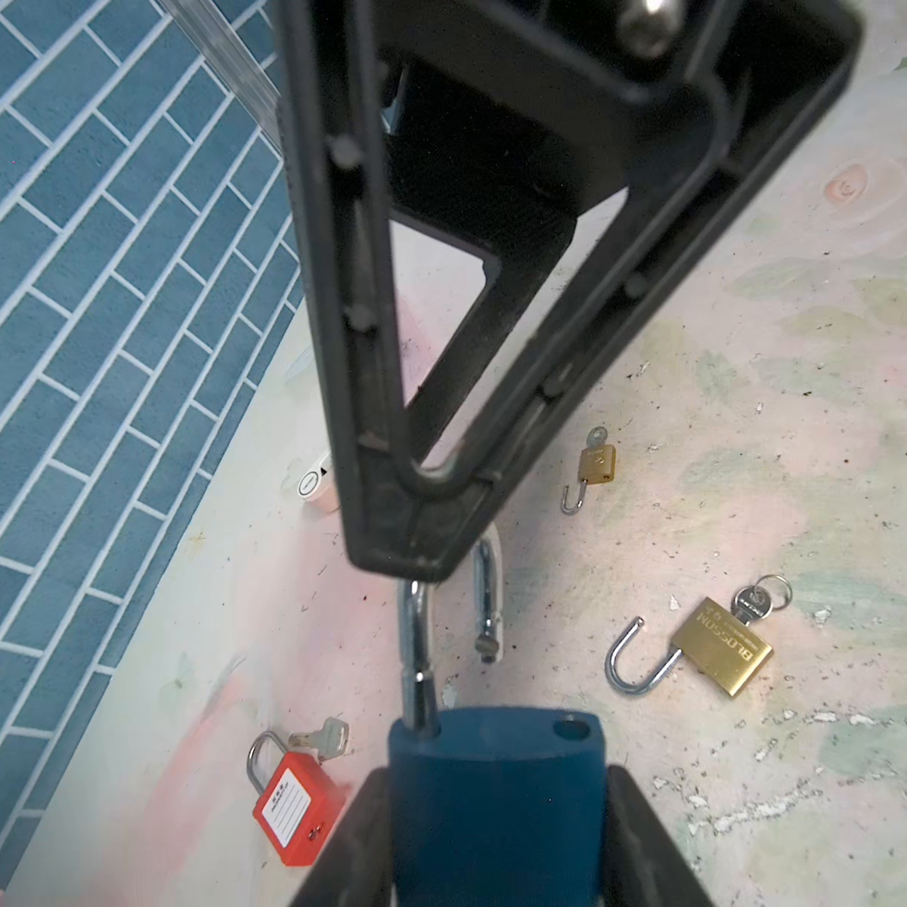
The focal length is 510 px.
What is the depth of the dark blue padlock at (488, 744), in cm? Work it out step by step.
Real span ≈ 3.6 cm
Endpoints: (388, 744), (604, 744)
Span in pixels = 604 - 388 = 216 px
Depth = focal length * real span / span in pixels = 510 * 3.6 / 216 = 8.5 cm
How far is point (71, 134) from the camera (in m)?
0.502
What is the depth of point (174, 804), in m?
0.378
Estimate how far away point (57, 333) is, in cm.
49.1
